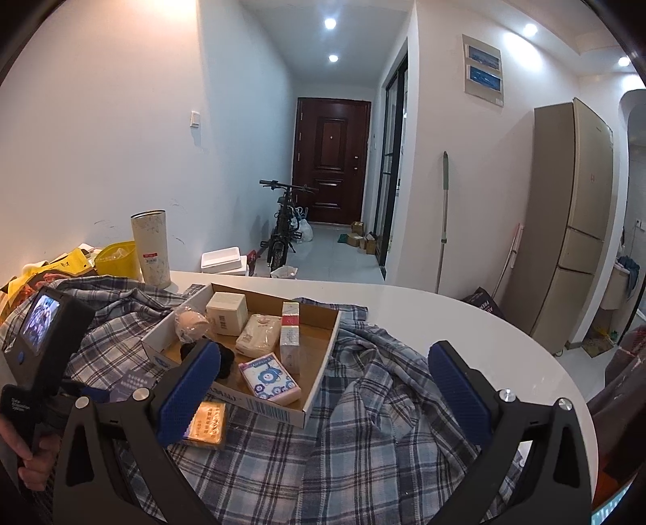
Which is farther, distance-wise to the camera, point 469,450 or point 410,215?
point 410,215

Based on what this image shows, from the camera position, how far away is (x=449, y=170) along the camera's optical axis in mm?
1295

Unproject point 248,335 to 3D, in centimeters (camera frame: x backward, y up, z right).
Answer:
(-33.3, -9.3, -10.4)

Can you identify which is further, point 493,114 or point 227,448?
point 493,114

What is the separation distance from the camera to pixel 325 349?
0.347 meters

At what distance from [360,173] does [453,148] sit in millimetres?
2775

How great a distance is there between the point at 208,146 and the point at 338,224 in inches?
121.57

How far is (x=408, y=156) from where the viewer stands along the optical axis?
141.5cm

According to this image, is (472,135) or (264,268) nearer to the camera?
(472,135)

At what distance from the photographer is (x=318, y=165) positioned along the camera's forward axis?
152.30 inches

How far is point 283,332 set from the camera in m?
0.296

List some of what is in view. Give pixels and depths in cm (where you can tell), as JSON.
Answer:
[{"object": "fridge", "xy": [565, 225]}, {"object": "shirt", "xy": [384, 423], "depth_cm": 22.3}, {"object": "tray", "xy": [318, 363]}, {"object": "tall paper tube", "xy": [150, 248], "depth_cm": 42.7}, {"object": "round white table", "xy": [464, 323], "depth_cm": 44.1}, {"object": "bicycle", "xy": [282, 225]}]

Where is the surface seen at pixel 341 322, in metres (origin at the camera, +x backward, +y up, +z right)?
(-0.423, -0.092, 0.034)

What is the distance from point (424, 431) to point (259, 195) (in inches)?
101.69

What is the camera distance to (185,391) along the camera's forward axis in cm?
7.4

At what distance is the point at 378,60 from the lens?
2145 millimetres

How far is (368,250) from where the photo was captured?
305.1 centimetres

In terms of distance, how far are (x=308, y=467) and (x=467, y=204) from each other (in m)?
1.634
